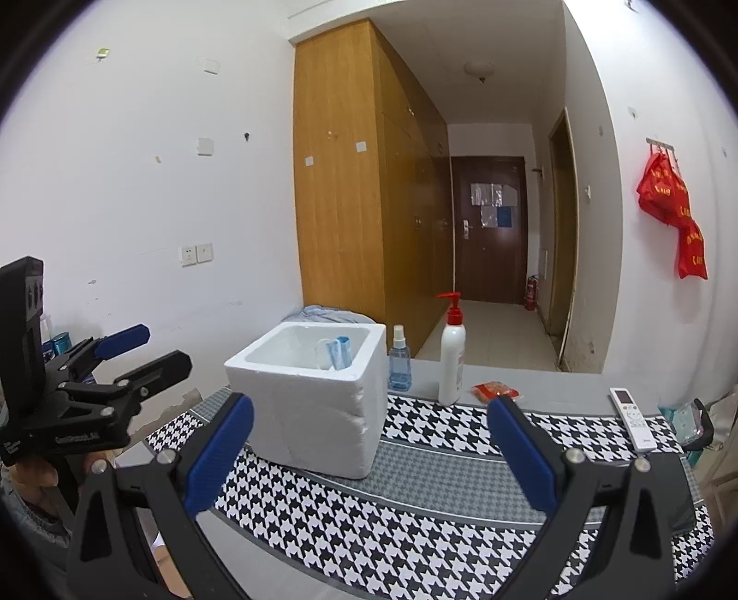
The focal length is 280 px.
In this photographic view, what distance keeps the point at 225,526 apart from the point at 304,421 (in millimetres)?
180

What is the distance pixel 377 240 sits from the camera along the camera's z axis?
1.53m

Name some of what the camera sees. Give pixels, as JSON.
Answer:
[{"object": "red hanging bags", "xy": [674, 217]}]

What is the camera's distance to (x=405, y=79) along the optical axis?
1.68 m

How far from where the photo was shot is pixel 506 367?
202.5 centimetres

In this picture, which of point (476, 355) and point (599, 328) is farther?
point (476, 355)

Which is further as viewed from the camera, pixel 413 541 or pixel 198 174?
pixel 198 174

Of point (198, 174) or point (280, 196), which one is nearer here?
point (198, 174)

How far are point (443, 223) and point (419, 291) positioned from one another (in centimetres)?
127.5

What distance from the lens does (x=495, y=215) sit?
3.37 metres

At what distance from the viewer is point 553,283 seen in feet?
7.85

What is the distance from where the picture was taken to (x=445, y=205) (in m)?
3.17

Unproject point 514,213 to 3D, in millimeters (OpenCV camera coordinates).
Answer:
(1927, -1334, 3250)

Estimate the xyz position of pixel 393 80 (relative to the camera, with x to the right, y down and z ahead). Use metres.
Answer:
(0.166, -1.632, 1.467)

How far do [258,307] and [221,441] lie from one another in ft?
5.04

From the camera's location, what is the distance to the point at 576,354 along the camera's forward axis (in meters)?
1.53

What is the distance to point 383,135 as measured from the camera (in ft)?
4.62

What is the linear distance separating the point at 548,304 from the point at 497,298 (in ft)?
3.64
